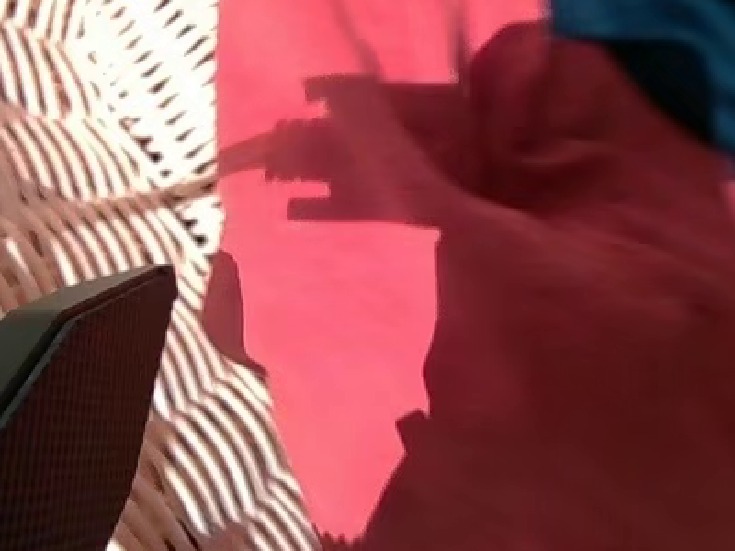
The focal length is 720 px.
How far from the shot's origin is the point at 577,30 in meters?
0.17

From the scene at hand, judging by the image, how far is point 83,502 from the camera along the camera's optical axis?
8.3 centimetres

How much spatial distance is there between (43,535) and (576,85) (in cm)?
14.4

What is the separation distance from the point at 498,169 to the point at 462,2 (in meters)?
0.04

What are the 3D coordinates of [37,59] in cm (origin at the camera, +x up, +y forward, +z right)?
(4.9, 16.1, -7.4)

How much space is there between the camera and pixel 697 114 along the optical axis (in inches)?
6.48

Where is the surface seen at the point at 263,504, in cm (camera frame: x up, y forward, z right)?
(-4.8, 15.7, -2.2)

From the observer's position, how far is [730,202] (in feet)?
0.52

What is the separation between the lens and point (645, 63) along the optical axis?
166 millimetres

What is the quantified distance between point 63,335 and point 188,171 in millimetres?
99

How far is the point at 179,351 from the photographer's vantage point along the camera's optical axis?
16.1cm

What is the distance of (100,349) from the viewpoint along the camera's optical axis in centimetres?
8.8

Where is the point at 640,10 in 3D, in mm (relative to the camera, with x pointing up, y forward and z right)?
(63, 164, 65)

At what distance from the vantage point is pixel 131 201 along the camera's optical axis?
0.17 meters

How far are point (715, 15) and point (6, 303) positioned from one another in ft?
0.54

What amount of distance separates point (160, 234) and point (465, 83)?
0.263 ft

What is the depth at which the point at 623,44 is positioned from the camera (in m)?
0.17
